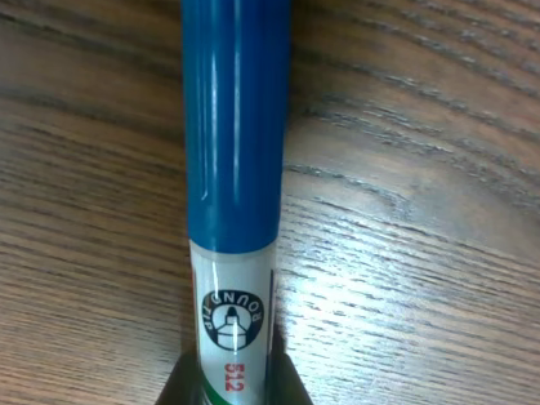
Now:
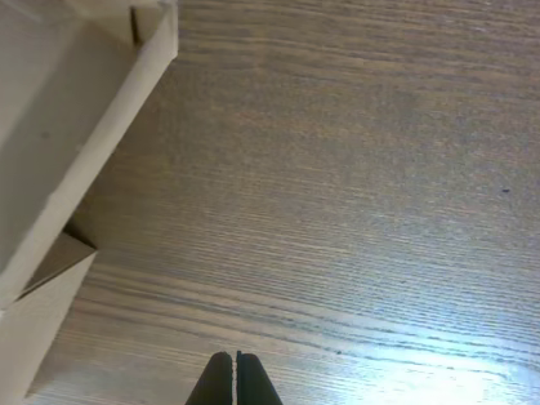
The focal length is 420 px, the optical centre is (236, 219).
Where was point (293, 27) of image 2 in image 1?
out of view
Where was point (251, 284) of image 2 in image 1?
out of view
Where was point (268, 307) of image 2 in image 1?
out of view
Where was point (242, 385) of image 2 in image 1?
on the gripper
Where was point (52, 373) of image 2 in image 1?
out of view
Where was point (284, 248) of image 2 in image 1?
out of view
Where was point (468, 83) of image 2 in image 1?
out of view
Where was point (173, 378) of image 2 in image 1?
out of view
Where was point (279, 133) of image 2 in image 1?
out of view
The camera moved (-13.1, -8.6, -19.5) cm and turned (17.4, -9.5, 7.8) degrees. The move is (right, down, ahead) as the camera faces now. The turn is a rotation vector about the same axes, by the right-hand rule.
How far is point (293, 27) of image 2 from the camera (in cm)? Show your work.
Match in image 1: out of view, so can't triangulate
Depth: about 23.8 cm
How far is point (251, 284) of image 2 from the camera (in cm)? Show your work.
Match in image 1: out of view, so can't triangulate
Depth: about 26.8 cm
